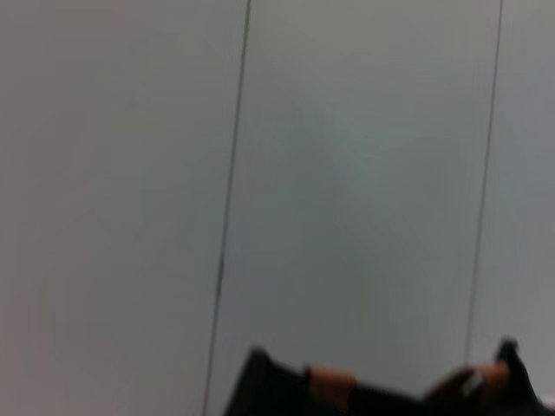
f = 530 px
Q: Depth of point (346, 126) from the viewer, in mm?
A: Approximately 654 millimeters
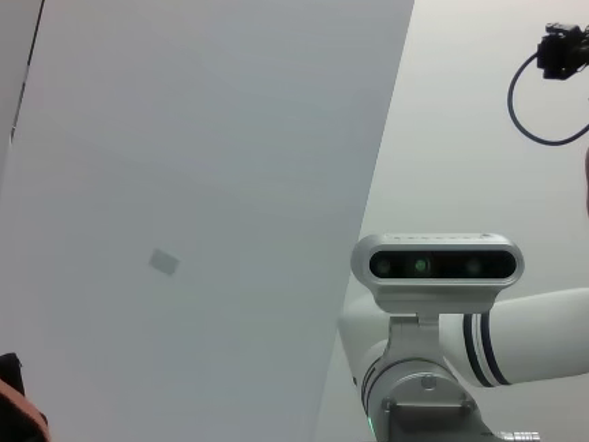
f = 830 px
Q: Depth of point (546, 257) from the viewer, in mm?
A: Approximately 1695 millimeters
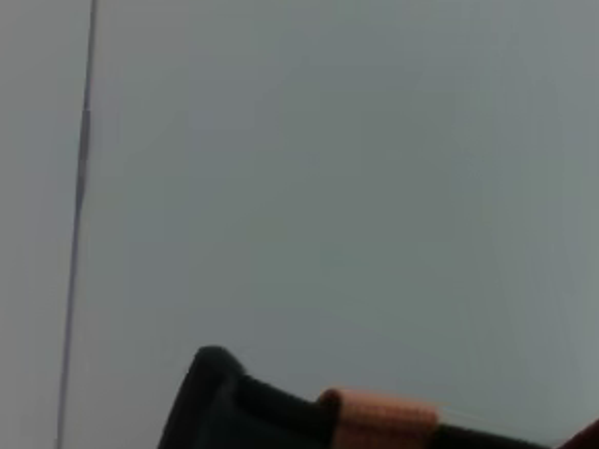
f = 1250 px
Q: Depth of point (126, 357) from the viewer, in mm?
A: Approximately 625 millimeters
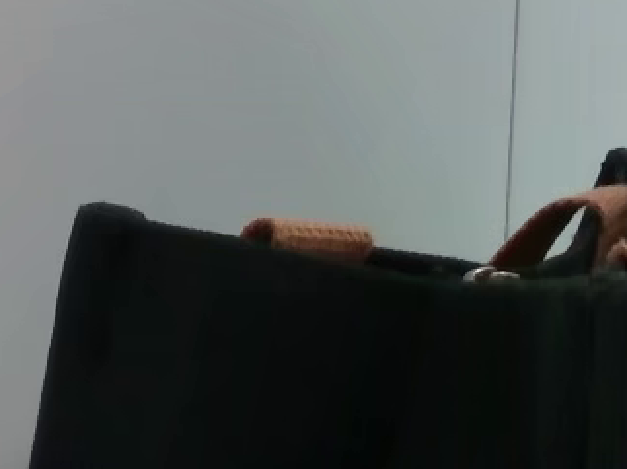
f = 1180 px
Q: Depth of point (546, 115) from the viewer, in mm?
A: Approximately 763 millimeters
